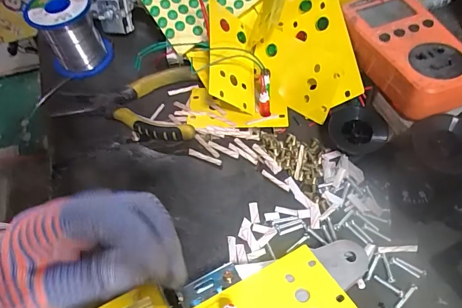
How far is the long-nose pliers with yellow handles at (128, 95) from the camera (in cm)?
35.4
